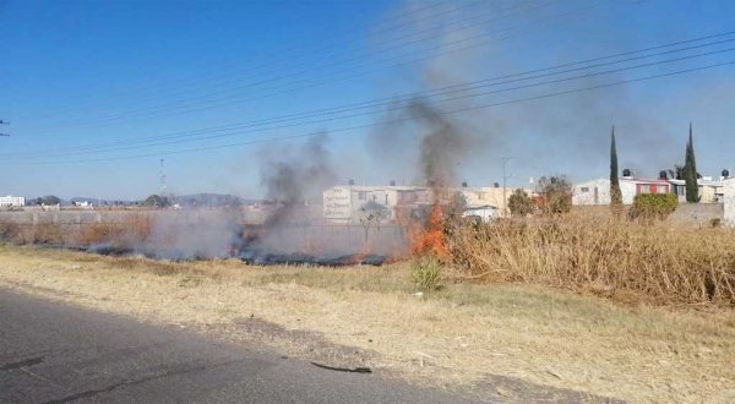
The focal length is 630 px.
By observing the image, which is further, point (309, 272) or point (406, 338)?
point (309, 272)

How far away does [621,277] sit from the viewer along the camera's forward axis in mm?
11617

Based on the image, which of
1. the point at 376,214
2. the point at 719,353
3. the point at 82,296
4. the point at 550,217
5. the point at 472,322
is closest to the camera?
the point at 719,353

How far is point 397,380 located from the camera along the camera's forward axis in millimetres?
5836

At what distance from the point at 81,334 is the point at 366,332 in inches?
138

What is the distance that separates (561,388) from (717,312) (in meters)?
5.41

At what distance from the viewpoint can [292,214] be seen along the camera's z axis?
2989 centimetres

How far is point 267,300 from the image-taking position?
10.4 meters

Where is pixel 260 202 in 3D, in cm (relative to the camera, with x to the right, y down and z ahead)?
(-538, 3, 3148)

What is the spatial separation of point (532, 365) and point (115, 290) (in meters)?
8.24

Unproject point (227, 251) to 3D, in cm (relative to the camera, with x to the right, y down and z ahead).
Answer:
(-519, 184, 2319)

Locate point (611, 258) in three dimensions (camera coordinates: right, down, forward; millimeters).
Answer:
(4627, 1078, 11867)

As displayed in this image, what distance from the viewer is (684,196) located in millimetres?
61094

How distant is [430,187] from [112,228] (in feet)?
50.3

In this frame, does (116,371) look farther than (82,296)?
No

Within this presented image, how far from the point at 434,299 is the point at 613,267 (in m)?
3.81

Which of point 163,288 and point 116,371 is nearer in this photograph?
point 116,371

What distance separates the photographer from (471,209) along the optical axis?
22.8m

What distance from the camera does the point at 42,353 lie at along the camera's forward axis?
6727mm

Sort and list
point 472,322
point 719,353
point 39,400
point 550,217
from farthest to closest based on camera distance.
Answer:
point 550,217, point 472,322, point 719,353, point 39,400

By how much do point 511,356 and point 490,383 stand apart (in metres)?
1.04

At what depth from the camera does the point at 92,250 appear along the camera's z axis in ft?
78.6

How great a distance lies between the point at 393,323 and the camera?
8.39 m
